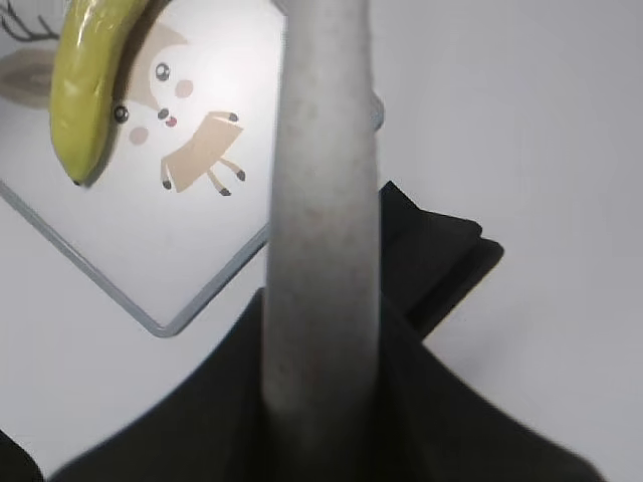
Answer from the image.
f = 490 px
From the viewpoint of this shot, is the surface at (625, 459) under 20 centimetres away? no
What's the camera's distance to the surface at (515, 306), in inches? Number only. 14.2
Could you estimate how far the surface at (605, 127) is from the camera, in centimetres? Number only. 34.7
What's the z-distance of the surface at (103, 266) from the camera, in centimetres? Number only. 34.0
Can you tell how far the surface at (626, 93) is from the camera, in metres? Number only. 0.345
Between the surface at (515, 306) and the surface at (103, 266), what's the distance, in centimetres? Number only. 29.3
